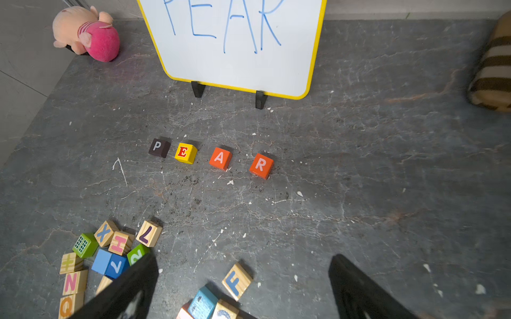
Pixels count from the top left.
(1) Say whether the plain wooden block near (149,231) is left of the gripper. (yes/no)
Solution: yes
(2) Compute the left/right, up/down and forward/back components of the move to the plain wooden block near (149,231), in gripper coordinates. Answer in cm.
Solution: left: 15.8 centimetres, down: 14.0 centimetres, forward: 14.7 centimetres
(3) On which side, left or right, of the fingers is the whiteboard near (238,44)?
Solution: left
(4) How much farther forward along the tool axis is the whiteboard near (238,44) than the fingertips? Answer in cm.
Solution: 26.2 centimetres
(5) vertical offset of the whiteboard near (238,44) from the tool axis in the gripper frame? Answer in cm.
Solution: up: 11.3 centimetres
